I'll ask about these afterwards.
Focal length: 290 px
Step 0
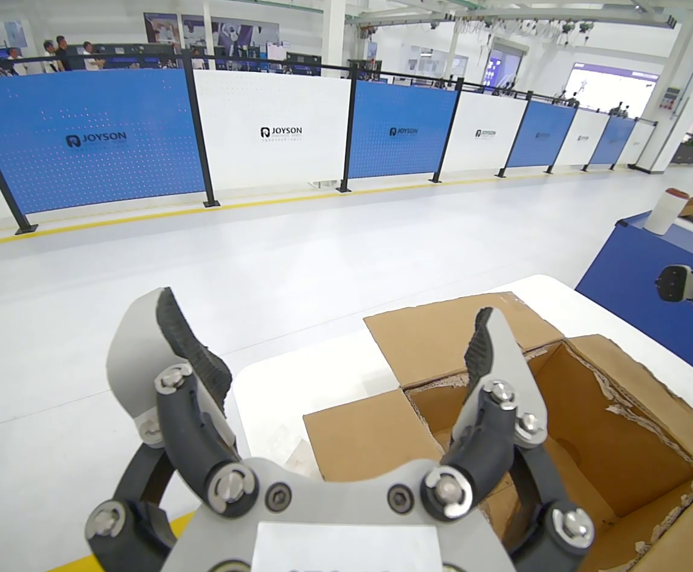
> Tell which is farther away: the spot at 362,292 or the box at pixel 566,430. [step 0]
That's the spot at 362,292.
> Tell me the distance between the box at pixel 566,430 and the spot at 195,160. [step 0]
Close to 9.3 ft.
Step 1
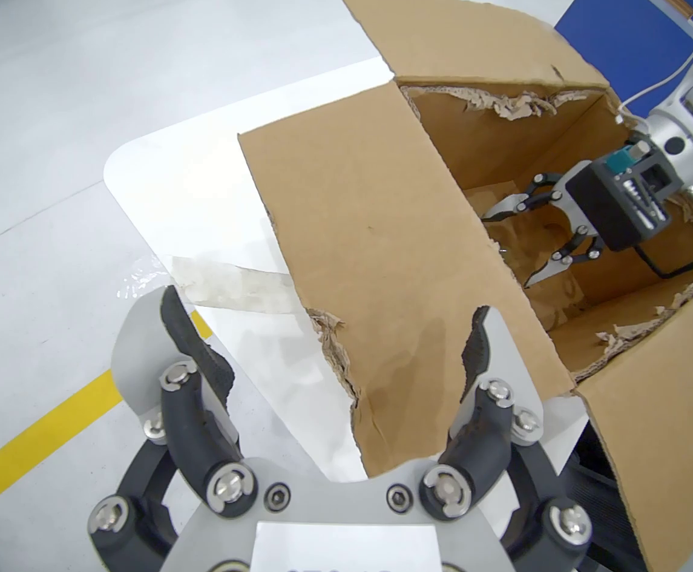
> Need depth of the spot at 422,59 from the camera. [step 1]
About 0.7 ft.
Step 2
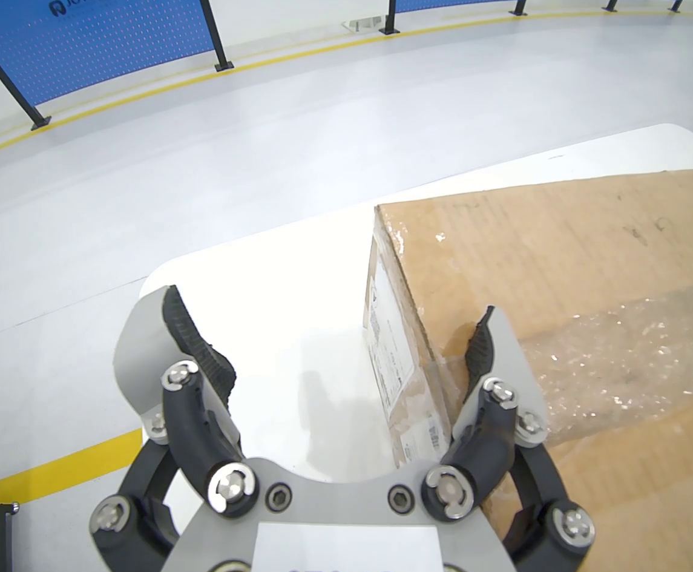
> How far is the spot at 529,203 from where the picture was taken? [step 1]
About 1.0 ft.
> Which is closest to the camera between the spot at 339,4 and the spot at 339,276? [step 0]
Pretty sure it's the spot at 339,276.
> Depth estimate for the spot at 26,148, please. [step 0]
5.8 ft.
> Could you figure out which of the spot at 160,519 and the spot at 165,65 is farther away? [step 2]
My answer is the spot at 165,65.
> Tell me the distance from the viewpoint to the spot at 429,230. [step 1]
Looks like 0.6 ft.
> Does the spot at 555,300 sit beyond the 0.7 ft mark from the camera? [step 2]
No.
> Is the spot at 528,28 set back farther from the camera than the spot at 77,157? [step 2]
Yes.
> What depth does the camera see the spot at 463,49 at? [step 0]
Estimated at 19.9 ft.
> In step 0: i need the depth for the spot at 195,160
Depth: 7.8 ft.
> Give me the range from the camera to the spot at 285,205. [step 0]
Looks like 9.1 ft.
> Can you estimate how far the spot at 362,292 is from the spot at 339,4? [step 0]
It's about 12.3 ft.
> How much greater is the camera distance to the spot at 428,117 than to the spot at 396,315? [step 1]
I'd say 0.3 ft.
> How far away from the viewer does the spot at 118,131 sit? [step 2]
Somewhere near 5.8 ft.
